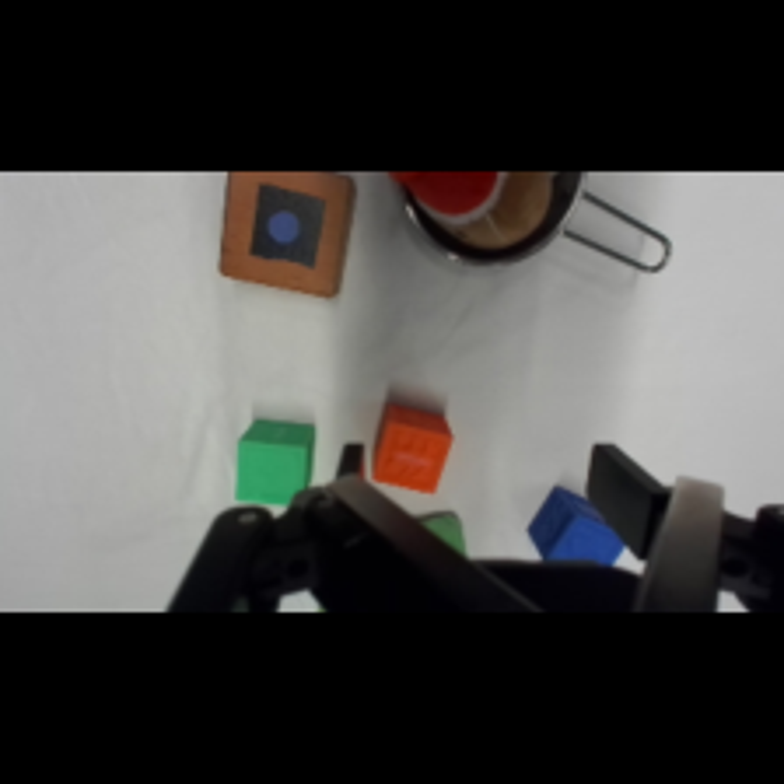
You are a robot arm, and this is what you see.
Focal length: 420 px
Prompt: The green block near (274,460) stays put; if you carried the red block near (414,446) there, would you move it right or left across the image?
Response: Left.

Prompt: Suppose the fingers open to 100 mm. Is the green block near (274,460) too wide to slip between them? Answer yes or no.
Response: No.

